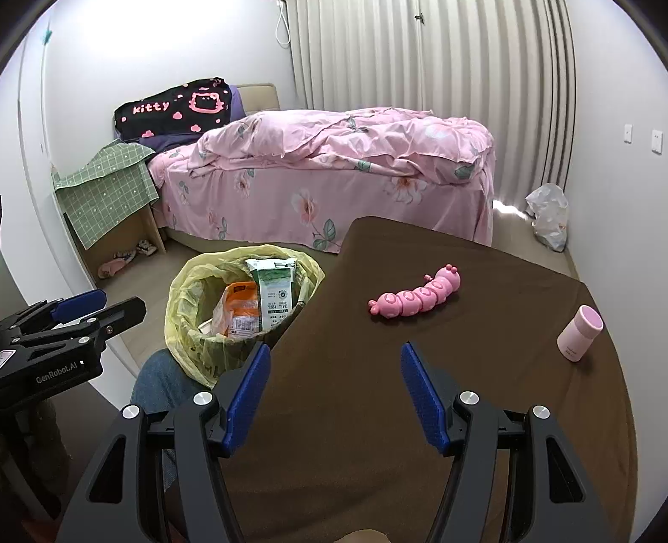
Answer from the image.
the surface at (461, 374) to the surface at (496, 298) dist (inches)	7
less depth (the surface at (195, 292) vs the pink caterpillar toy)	pink caterpillar toy
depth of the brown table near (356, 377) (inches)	10
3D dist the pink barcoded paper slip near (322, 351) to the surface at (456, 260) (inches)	No pink barcoded paper slip in this image.
